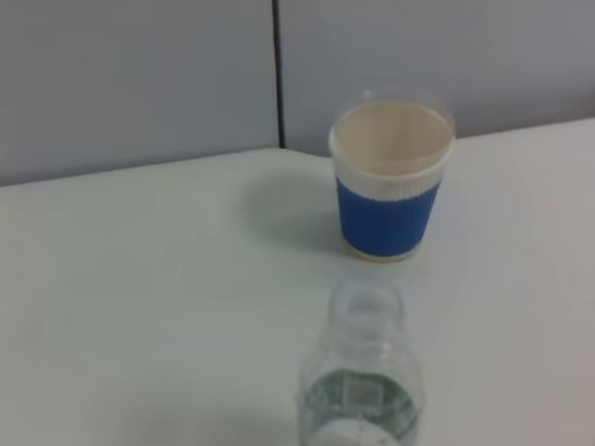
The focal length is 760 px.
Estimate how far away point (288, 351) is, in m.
0.485
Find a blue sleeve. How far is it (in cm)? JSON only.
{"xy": [385, 223], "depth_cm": 49.4}
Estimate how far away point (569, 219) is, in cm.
55.6
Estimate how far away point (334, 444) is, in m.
0.343
